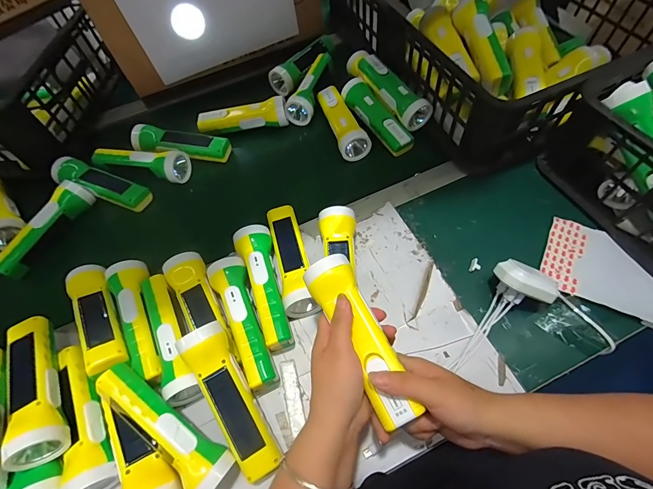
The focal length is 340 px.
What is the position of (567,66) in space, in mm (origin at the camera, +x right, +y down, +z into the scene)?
(374, -277, 522)

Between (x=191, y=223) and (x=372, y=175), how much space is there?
367 millimetres

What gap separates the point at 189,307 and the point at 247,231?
0.13 meters

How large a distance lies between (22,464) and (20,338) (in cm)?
14.0

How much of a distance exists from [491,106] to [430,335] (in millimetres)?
311

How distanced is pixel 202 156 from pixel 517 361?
1.884 feet

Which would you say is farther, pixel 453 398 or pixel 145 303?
pixel 145 303

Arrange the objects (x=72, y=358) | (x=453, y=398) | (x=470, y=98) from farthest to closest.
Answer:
1. (x=470, y=98)
2. (x=72, y=358)
3. (x=453, y=398)

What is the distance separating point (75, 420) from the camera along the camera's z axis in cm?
37.2

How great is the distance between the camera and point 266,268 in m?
0.44

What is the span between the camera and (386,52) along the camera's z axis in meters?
0.63

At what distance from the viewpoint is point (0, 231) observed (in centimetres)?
52.4

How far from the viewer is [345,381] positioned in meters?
0.29

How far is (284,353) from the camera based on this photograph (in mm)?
432

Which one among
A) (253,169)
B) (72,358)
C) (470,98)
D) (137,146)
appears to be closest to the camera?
(72,358)

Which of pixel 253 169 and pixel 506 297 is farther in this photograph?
pixel 253 169

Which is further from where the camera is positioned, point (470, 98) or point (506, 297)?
point (470, 98)

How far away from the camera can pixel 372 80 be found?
60.1cm

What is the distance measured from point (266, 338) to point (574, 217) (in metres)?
0.46

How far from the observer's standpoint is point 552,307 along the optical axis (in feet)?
1.41

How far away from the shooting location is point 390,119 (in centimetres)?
57.4

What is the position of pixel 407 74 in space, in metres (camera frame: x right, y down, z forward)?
(0.145, -0.306, 0.603)

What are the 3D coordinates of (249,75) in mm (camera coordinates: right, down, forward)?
(-167, -365, 726)
